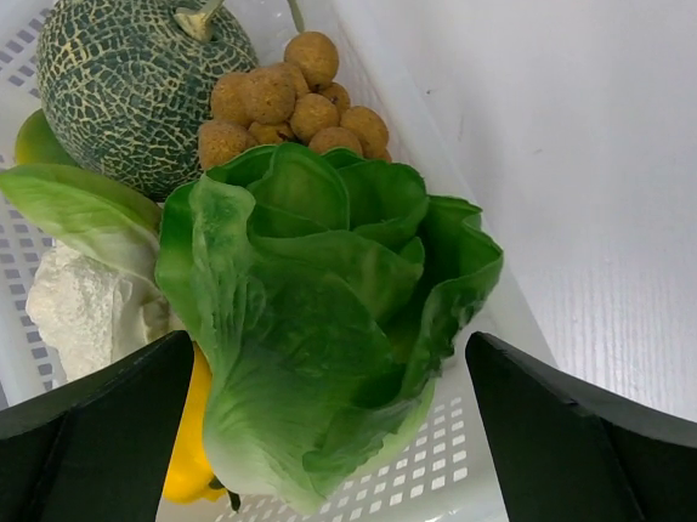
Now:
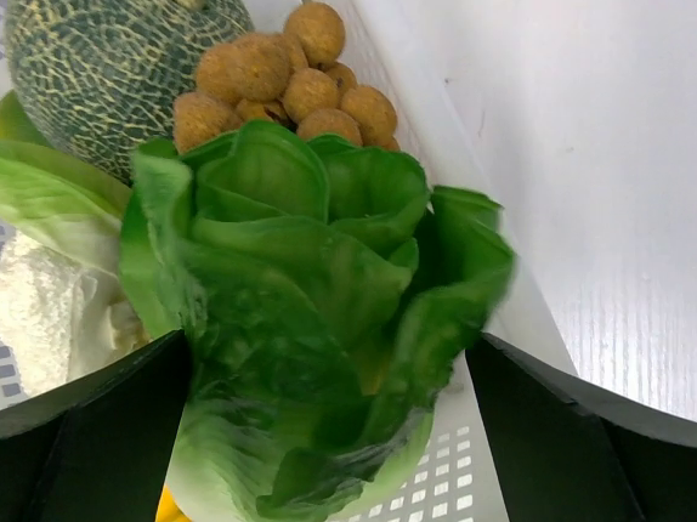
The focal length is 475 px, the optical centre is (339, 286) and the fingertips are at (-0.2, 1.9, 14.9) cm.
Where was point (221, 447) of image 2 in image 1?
[263, 422]
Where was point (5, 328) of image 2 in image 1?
[51, 329]
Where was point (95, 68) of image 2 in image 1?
[123, 99]
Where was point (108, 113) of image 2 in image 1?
[135, 136]
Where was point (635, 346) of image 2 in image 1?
[601, 320]
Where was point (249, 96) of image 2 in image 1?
[262, 121]
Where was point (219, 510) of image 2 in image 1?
[253, 476]
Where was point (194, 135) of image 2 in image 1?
[219, 157]
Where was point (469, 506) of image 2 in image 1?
[463, 459]
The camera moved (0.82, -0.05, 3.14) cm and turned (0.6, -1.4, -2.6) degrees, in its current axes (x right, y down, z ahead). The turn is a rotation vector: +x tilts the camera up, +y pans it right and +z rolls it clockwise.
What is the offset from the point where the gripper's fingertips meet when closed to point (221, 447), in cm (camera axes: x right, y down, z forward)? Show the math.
Same point in image 1: (263, 422)
Lens distortion: small
With the camera's turn undone = (263, 422) rotated by (-0.6, 1.4, 2.6) degrees = (268, 424)
Shift in x = 268 - 221 = 47 px
Pixels from centre = 268 - 339 = -71 px
Depth = (focal length * move right - pixels from centre * move ahead) / shift = (475 * 0.82 - (-71) * 3.14) / 47 = (389.5 - (-222.94)) / 47 = 612.44 / 47 = 13.0 cm
Right of the camera = (x - centre x) * depth / focal length = (221 - 339) * 13.0 / 475 = -3.2 cm
Down from the camera = (y - centre y) * depth / focal length = (447 - 286) * 13.0 / 475 = 4.4 cm
Offset = (right, down, depth) - fingertips = (-3.2, 4.4, 13.0) - (-0.2, 1.9, 14.9) = (-3.0, 2.5, -1.9) cm
Is that point where the fingertips would close? maybe
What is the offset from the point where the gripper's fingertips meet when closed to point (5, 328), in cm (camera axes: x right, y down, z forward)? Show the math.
Same point in image 1: (51, 329)
Lens distortion: small
With the camera's turn undone = (51, 329) rotated by (-0.6, 1.4, 2.6) degrees = (65, 321)
Shift in x = 65 - 5 = 60 px
Pixels from centre = 65 - 339 = -274 px
Depth = (focal length * move right - pixels from centre * move ahead) / shift = (475 * 0.82 - (-274) * 3.14) / 60 = (389.5 - (-860.36)) / 60 = 1249.86 / 60 = 20.8 cm
Right of the camera ≈ -14.8 cm
Down from the camera ≈ 1.9 cm
Offset = (right, down, depth) - fingertips = (-14.8, 1.9, 20.8) - (-0.2, 1.9, 14.9) = (-14.6, 0.0, 5.9) cm
Is that point where the fingertips would close? no
